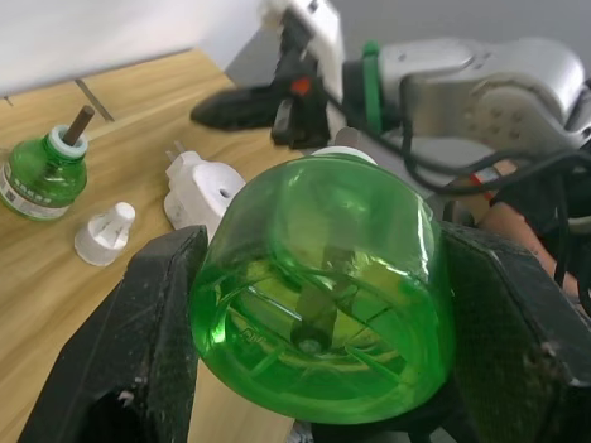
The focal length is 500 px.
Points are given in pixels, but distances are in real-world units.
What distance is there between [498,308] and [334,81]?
265 millimetres

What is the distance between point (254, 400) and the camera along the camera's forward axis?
9.3 cm

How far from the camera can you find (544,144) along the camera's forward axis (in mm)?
298

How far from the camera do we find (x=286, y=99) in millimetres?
326

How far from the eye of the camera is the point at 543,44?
0.959ft

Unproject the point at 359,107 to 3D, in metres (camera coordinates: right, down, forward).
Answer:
(0.041, -0.074, 0.323)

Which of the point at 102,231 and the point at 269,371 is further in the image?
the point at 102,231

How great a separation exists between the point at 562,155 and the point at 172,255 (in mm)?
276

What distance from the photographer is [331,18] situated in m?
0.311

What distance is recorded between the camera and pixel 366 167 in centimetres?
9.8

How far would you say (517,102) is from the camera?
28.9 centimetres

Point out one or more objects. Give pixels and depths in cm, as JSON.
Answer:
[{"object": "held bottle", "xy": [318, 283], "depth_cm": 7.9}]

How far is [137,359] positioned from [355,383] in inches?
1.70

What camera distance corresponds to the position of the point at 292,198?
8.7 cm

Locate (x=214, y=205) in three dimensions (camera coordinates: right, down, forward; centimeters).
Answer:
(-6.0, -1.2, 36.3)

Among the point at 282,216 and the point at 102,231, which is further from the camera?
the point at 102,231

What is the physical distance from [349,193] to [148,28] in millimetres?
409

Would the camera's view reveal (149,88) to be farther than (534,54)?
Yes
